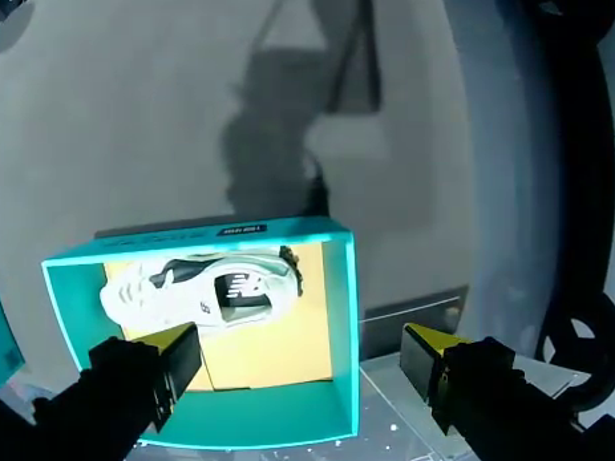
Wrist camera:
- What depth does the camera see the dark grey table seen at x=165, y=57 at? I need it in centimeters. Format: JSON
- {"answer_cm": 32.7}
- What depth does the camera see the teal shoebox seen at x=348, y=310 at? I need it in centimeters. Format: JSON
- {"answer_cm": 28.6}
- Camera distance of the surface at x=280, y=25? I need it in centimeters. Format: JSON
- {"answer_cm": 34.1}
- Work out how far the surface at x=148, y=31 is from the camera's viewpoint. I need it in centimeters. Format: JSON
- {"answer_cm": 31.1}
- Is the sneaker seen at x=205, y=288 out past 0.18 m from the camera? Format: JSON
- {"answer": true}
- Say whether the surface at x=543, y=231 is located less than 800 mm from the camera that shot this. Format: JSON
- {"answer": false}
